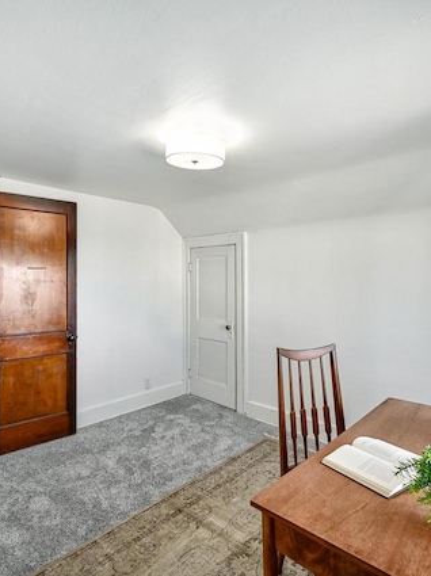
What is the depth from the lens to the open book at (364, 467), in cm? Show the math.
Opposite edges: (327, 454), (406, 489)
True size across the view ≈ 30.5 cm
Apparent size = √((406 - 327)² + (489 - 454)²) = 86 px
Focal length ≈ 370 px
Distance from the camera = focal length · true size / apparent size = 370 · 30.5 / 86 = 131.2 cm
